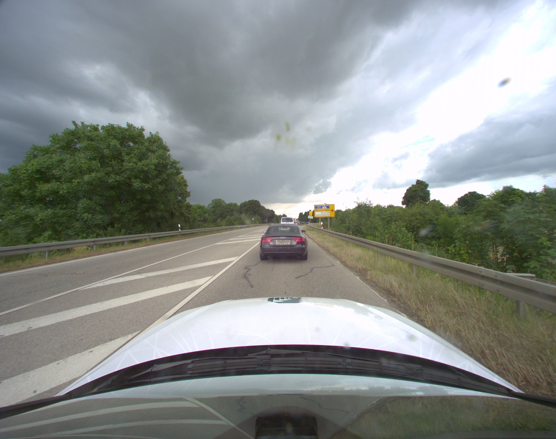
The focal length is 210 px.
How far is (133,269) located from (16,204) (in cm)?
1375

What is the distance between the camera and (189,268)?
674 cm

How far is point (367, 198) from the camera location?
15.9m

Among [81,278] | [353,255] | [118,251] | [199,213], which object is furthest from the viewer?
[199,213]

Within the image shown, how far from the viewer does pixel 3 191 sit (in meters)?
13.0

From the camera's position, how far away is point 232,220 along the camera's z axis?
42451 mm

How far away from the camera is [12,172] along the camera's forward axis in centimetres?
1407

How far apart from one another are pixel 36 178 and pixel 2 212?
4.32m

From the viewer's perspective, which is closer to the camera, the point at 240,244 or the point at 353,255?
the point at 353,255

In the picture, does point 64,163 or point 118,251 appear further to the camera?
point 64,163

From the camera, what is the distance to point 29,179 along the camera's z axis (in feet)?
43.6

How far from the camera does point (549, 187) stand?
43.9 m

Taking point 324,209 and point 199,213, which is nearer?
point 324,209

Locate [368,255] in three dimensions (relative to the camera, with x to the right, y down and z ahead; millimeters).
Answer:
(2897, 1235, 6927)

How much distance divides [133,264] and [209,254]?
9.33 ft

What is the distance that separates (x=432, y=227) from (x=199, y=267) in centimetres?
2178

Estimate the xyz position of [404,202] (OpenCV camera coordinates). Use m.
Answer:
(18.42, -2.33, 31.33)

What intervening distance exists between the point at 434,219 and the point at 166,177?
24.1 metres

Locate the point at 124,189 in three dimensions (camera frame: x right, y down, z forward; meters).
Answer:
(-11.12, -2.03, 14.73)

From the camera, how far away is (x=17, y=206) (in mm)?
15043

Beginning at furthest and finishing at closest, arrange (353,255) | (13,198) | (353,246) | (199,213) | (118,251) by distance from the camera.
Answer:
1. (199,213)
2. (13,198)
3. (118,251)
4. (353,246)
5. (353,255)

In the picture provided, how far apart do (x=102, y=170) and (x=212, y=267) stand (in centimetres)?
1280

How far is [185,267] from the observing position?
6848mm
